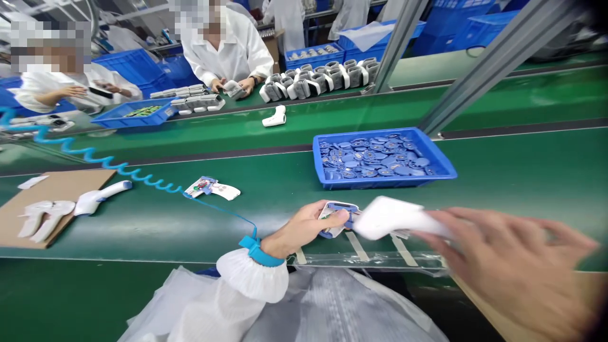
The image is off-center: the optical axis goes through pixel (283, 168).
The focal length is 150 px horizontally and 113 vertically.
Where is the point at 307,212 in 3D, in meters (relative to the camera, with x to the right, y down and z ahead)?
(0.040, 0.097, 0.247)

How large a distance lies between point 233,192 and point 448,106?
21.23 inches

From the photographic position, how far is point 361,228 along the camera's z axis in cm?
21.6

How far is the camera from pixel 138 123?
665 mm

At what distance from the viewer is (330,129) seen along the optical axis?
0.81m

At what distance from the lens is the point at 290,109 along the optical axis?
720 millimetres

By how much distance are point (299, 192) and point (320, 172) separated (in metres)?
0.09

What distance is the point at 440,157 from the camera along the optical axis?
297 millimetres

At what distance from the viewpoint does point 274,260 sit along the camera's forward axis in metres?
0.22

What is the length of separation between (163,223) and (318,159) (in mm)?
463

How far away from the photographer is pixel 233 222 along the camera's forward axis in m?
0.36

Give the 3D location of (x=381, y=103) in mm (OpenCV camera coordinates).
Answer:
(400, -353, 603)

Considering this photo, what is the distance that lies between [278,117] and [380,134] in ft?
1.14

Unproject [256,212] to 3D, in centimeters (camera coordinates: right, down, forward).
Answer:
(-6.8, 14.2, 36.3)

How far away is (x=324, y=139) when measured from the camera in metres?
0.40

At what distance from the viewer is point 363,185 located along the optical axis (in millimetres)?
336

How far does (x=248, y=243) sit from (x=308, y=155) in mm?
313
